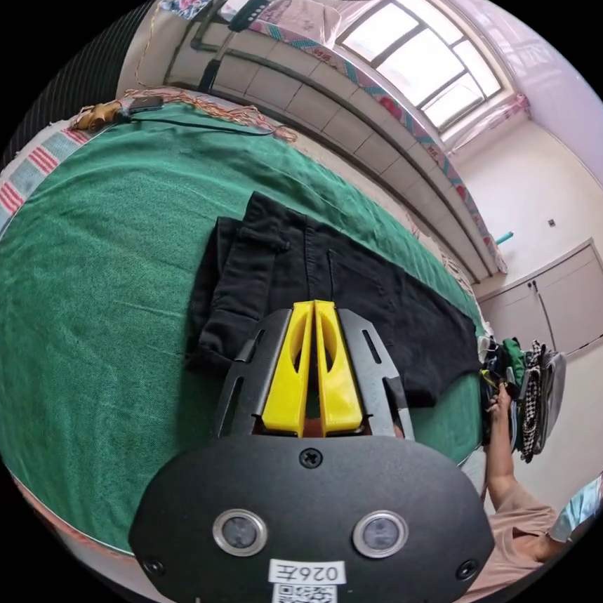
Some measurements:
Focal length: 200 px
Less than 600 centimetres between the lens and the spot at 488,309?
yes
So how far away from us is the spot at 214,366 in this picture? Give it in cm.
Its depth is about 23.1 centimetres.
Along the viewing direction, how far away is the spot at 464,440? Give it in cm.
It's roughly 54.3 centimetres from the lens.
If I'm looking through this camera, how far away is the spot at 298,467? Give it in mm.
44 millimetres from the camera.
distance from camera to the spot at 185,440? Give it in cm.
Somewhere near 19.2 centimetres.
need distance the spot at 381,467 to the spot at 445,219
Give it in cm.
I'd say 256.8 centimetres.
